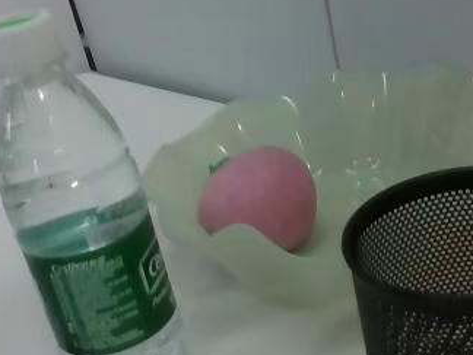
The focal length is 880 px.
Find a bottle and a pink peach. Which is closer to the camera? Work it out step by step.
Bottle: at (83, 246), depth ~ 37.5 cm
Pink peach: at (259, 196), depth ~ 46.5 cm
Compare the depths: 37.5 < 46.5
Closer to the camera: bottle
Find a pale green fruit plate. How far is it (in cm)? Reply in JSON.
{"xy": [415, 120], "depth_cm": 54.0}
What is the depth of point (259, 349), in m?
0.425
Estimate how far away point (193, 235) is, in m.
0.457
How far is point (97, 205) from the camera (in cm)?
37.3
